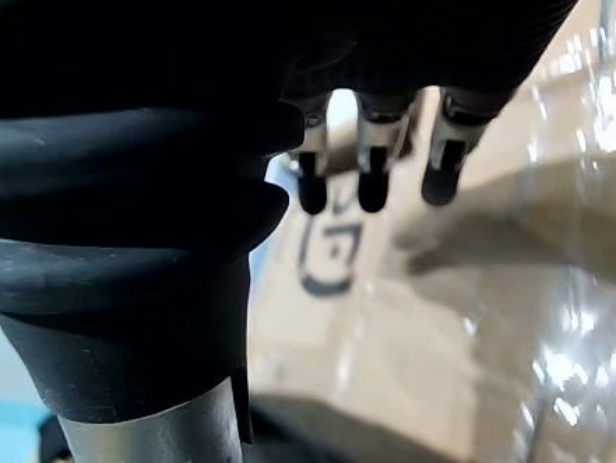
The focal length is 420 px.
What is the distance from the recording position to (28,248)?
2.25 inches

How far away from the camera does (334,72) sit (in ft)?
0.314

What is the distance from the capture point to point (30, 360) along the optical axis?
6.6cm

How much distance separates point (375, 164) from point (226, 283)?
11.1 centimetres

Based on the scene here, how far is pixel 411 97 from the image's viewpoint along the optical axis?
0.436ft

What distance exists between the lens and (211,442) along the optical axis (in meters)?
0.082

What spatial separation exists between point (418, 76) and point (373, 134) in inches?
2.26

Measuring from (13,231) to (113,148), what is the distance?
2.0 centimetres

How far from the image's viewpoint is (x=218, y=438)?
83 mm

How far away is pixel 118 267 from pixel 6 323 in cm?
2.2

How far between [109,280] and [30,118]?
0.070 feet

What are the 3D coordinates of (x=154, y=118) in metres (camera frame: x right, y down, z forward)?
(-0.018, -0.013, 0.051)

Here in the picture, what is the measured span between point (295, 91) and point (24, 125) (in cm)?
6.2

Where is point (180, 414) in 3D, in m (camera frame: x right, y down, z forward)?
(-0.023, 0.033, 0.074)

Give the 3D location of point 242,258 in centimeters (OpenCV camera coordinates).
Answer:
(-1.1, 0.5, 7.1)

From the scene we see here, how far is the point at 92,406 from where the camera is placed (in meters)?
0.068

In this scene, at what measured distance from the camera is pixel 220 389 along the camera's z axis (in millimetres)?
78

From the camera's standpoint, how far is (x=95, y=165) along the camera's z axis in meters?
0.050
